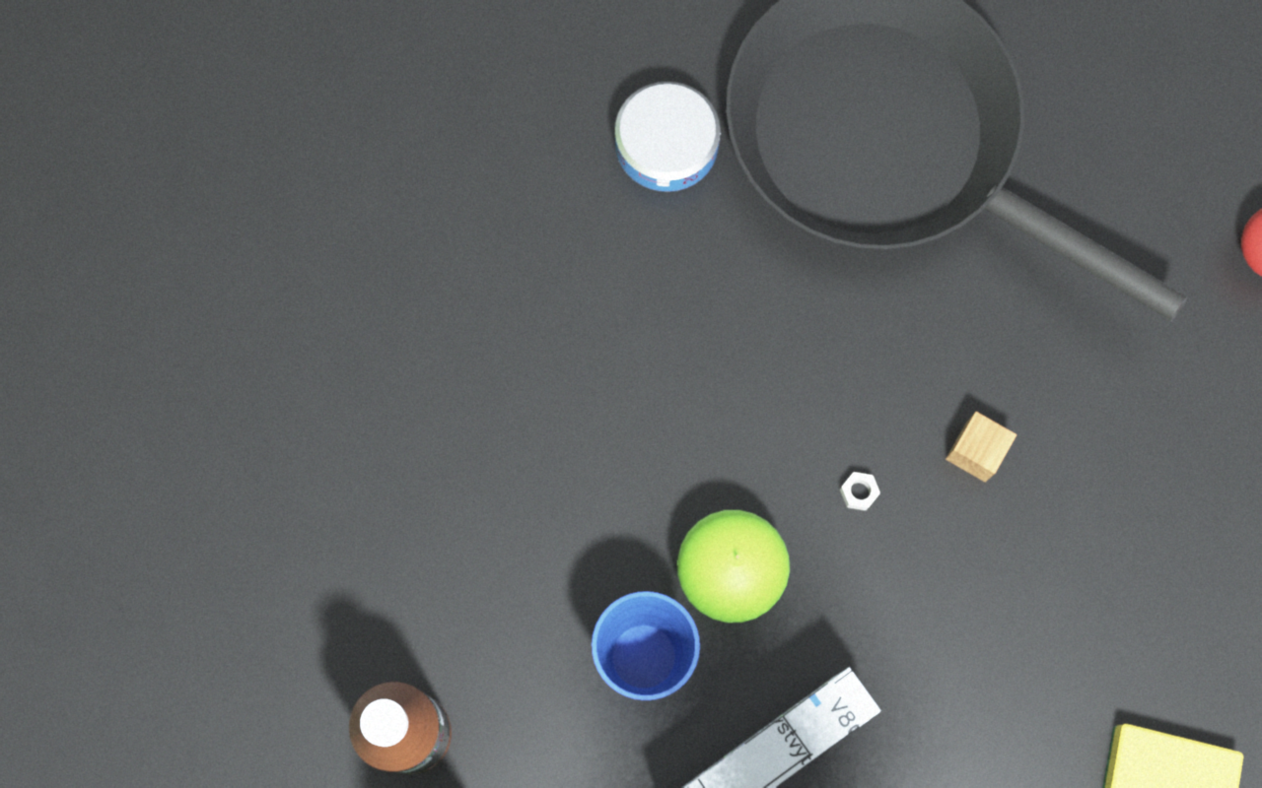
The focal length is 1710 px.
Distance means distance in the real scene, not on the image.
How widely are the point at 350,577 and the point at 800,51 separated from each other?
569mm

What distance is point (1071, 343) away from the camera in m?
1.379

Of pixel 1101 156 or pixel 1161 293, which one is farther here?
pixel 1101 156

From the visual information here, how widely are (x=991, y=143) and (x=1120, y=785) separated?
0.517 meters

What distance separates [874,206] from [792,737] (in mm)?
447

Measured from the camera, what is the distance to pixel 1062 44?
1.441m

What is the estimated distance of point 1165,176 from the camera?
141.4 centimetres

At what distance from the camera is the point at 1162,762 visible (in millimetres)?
1273

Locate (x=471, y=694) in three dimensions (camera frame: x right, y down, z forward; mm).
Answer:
(-122, 230, 1308)

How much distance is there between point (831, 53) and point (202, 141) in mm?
527

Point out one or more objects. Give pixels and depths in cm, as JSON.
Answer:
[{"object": "nut", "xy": [868, 484], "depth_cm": 134.0}, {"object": "cube", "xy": [981, 446], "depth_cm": 132.2}]

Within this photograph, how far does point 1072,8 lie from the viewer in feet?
4.753

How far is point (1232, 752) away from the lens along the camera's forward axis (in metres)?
1.277

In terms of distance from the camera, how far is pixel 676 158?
1.376 meters

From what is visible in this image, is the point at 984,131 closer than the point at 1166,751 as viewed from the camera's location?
No

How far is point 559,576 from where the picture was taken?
1330 millimetres

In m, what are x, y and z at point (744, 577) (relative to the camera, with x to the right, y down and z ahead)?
(0.083, 0.135, 1.255)

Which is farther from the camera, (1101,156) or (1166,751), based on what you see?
(1101,156)
